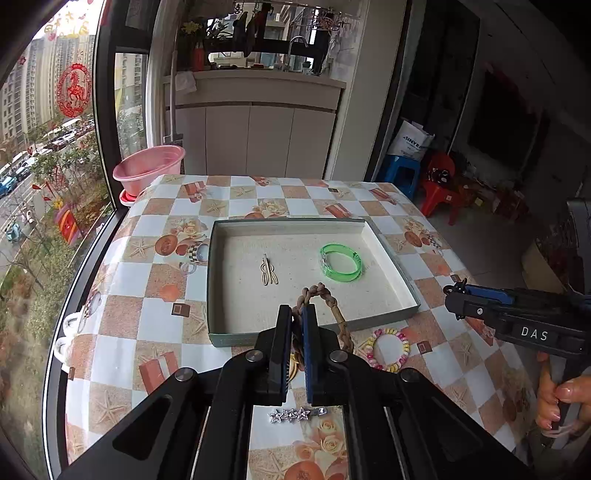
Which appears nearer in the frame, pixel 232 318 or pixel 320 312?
pixel 232 318

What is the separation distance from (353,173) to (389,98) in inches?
24.59

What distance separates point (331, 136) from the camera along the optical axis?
1.495 metres

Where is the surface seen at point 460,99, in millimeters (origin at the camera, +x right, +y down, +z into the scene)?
(1626, -1531, 1442)

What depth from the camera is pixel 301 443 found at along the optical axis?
17.8 centimetres

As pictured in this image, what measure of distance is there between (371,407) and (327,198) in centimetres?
53.2

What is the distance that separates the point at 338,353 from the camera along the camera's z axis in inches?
3.09

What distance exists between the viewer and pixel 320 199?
537 millimetres

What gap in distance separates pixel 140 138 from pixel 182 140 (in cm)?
35.2

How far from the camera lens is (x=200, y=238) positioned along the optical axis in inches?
14.76

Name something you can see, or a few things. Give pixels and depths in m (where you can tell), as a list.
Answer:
- shallow grey tray (222,336): 0.227 m
- brown braided bracelet (334,301)
- star clip (295,414): 0.201 m

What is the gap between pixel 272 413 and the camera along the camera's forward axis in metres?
0.199

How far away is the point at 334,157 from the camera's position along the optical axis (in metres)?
1.497

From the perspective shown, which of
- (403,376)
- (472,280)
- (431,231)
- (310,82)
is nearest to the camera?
(403,376)

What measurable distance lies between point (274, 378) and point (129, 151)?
155.9 centimetres

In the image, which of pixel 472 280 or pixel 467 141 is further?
pixel 467 141

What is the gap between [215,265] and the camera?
329 millimetres

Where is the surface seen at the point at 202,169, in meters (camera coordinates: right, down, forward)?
(-0.685, -0.593, 1.452)
